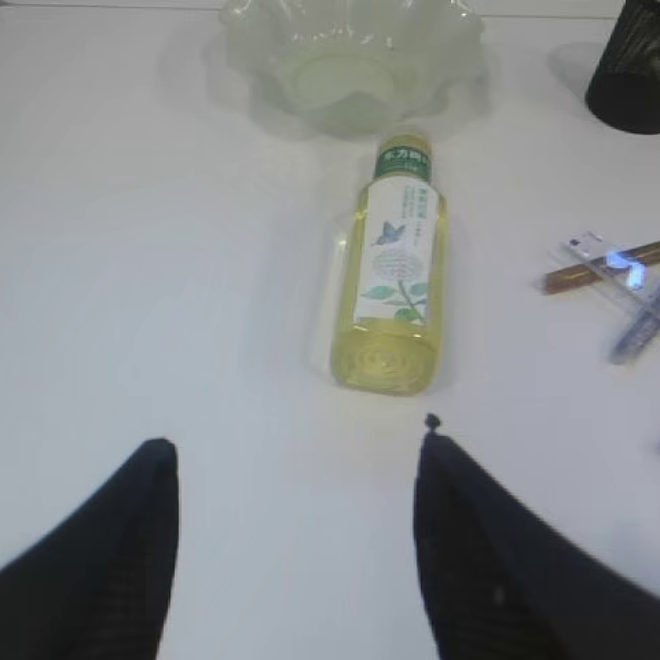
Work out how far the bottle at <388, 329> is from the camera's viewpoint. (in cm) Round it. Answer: 36
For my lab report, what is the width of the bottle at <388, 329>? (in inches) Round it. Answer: 2
